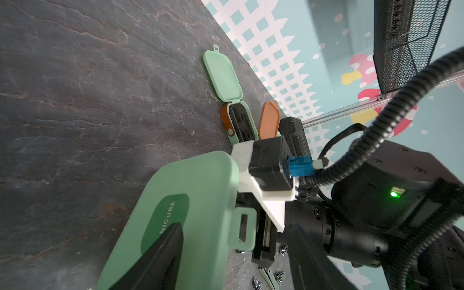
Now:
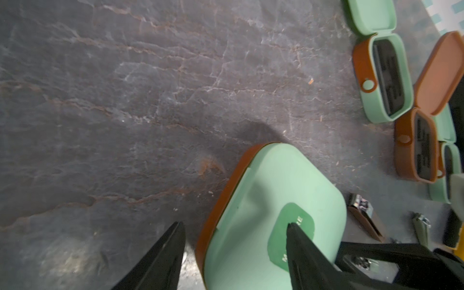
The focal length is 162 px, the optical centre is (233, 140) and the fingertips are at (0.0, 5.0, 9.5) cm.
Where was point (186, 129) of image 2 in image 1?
[88, 182]
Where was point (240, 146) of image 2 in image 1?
[139, 187]
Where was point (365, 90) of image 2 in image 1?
[229, 134]
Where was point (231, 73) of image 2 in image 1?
[128, 135]
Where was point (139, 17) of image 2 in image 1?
[37, 100]
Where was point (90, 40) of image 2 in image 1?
out of view
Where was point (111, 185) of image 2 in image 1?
[3, 248]
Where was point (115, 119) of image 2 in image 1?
[9, 186]
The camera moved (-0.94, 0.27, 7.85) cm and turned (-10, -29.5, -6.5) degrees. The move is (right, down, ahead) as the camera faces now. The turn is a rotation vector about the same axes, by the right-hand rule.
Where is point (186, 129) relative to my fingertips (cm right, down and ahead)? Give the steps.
In image 1: (88, 182)
Lens distortion: small, but non-square pixels can throw off triangulation
Depth by eye ≈ 11.4 cm
Right of the camera = (x − centre x) × depth / focal length = (186 − 233) × 11.4 / 162 = -3.3 cm
Down from the camera = (y − centre y) × depth / focal length = (129 − 140) × 11.4 / 162 = -0.8 cm
From the fingertips = (right, down, depth) − fingertips = (-3.3, -0.8, 11.4) − (0.0, 5.0, 9.5) = (-3.3, -5.8, 1.9) cm
Between the fingers? no
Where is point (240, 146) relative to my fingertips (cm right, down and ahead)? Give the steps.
In image 1: (139, 187)
Lens distortion: small
With the camera's turn undone = (139, 187) rotated by (10, 29.5, 6.5) degrees = (230, 148)
Shift in x = 230 − 240 = -10 px
Pixels from centre = 230 − 233 = -3 px
Depth = (focal length × move right − pixels from centre × move ahead) / shift = (162 × (-0.94) − (-3) × 7.85) / (-10) = (-152.28 − (-23.55)) / (-10) = -128.73 / (-10) = 12.9 cm
Right of the camera = (x − centre x) × depth / focal length = (240 − 233) × 12.9 / 162 = 0.6 cm
Down from the camera = (y − centre y) × depth / focal length = (146 − 140) × 12.9 / 162 = 0.5 cm
From the fingertips = (right, down, depth) − fingertips = (0.6, 0.5, 12.9) − (0.0, 5.0, 9.5) = (0.6, -4.5, 3.4) cm
Between the fingers? no
